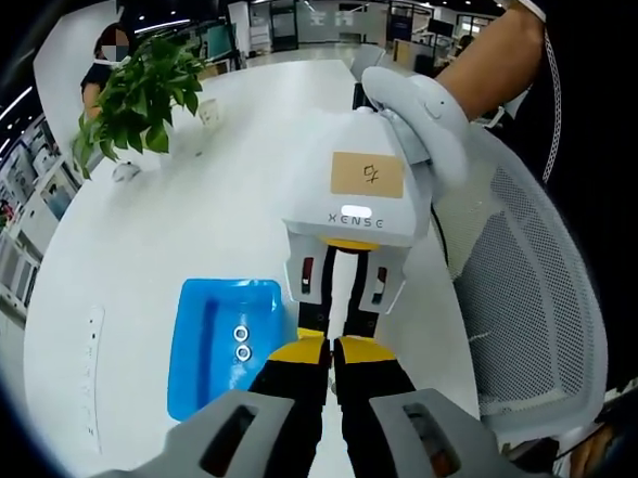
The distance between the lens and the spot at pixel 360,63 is 86.5 cm.
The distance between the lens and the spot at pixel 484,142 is 25.5 cm.
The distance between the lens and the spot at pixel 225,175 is 43.7 cm.
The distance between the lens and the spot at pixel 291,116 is 58.6 cm.
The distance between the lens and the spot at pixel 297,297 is 16.3 cm.
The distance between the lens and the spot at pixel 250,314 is 26.4 cm.
